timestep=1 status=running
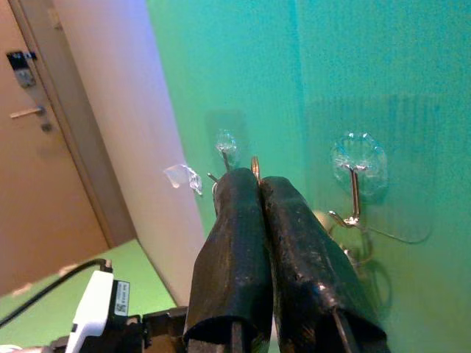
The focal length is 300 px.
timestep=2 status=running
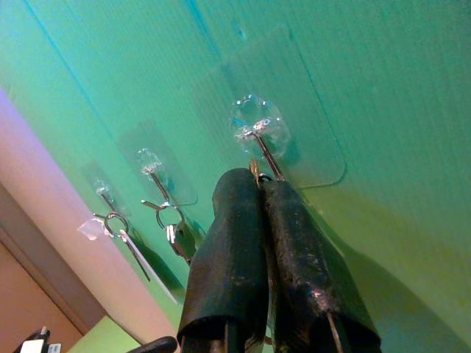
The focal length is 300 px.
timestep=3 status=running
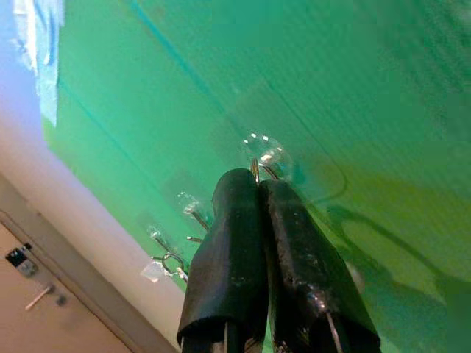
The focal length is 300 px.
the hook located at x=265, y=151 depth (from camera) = 0.126 m
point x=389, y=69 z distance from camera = 0.079 m
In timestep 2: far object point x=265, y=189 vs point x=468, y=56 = Point x=265, y=189
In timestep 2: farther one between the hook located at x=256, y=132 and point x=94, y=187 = Point x=94, y=187
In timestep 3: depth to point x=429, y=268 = 0.114 m
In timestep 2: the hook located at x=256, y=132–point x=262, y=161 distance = 0.013 m
